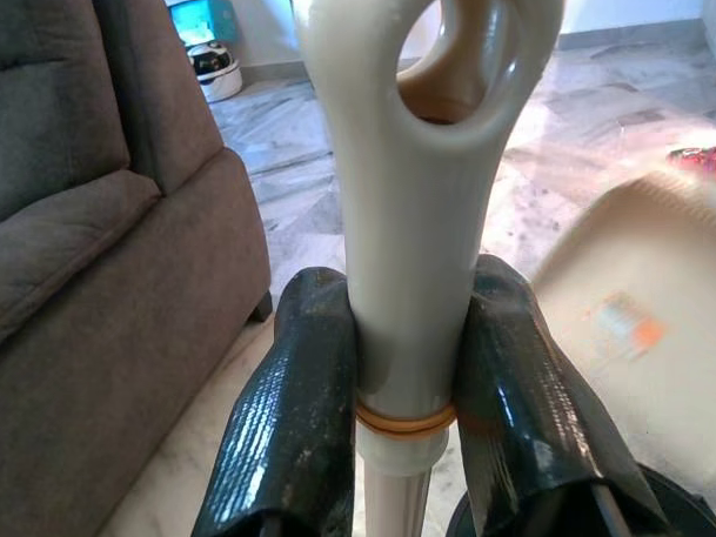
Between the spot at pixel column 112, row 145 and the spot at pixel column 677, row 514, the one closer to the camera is the spot at pixel column 677, row 514.
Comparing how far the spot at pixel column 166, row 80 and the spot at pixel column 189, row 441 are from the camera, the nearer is the spot at pixel column 166, row 80.
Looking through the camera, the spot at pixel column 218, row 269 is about 942 mm away.
